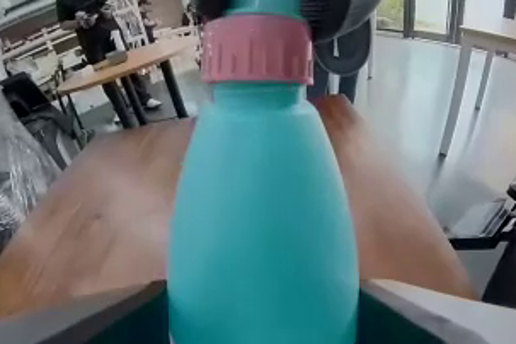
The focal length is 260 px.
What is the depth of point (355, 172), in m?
0.317
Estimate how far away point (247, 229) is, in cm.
7.7
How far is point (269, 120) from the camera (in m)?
0.079
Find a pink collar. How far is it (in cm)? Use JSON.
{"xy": [256, 51], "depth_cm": 7.3}
